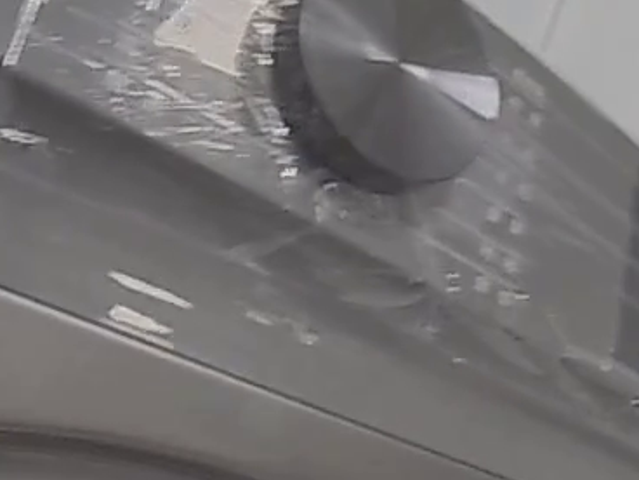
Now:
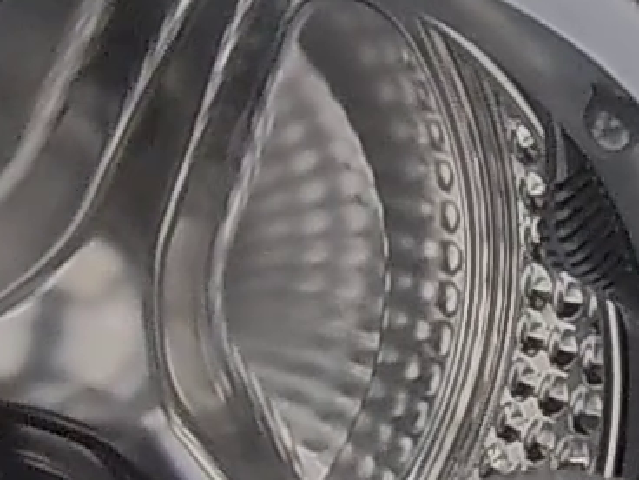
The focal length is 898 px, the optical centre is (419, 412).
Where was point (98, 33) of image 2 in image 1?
out of view
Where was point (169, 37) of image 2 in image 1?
out of view
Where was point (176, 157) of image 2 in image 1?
out of view
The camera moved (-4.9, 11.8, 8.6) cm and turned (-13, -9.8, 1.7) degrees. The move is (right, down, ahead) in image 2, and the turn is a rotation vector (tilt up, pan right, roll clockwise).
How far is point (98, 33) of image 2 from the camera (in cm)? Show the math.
Same point in image 1: out of view, so can't triangulate
Estimated depth ≈ 37.6 cm
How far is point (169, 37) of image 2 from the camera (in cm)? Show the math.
Same point in image 1: out of view, so can't triangulate
Estimated depth ≈ 38.8 cm
